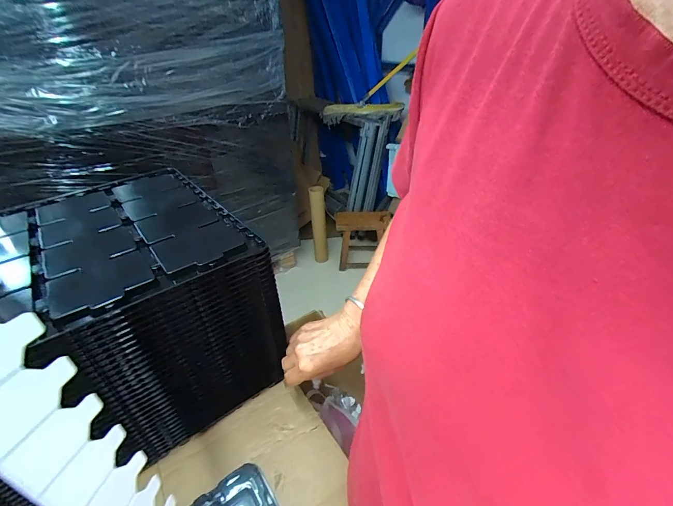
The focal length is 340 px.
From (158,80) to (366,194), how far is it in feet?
3.787

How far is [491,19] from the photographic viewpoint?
17.1 cm

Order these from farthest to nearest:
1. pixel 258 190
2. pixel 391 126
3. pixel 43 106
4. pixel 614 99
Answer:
1. pixel 391 126
2. pixel 258 190
3. pixel 43 106
4. pixel 614 99

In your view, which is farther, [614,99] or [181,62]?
[181,62]

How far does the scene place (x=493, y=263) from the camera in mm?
148

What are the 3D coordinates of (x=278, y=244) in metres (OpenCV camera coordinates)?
(-0.311, -0.046, 1.800)

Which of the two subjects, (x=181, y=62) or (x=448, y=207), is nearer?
(x=448, y=207)

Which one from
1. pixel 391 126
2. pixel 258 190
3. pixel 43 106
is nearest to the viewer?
pixel 43 106

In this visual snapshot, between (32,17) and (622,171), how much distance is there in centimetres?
138.9

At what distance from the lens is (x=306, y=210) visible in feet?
6.617

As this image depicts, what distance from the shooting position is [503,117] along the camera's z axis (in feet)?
0.500

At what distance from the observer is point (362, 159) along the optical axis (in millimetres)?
1869

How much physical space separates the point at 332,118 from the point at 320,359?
185.7 cm

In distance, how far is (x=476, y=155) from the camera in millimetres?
164

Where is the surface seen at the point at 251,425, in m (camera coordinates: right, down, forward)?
(-0.116, 0.236, 0.463)

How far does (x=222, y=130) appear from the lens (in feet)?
4.470

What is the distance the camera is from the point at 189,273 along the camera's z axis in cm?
37.2

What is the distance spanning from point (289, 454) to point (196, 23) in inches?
52.05

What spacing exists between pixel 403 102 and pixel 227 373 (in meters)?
1.840

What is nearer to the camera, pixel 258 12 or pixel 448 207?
pixel 448 207

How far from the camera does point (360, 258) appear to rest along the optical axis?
6.413 feet

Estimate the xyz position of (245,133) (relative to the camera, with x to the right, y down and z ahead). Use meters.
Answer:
(-0.386, -0.504, 1.425)

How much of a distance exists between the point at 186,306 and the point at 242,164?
1246 mm
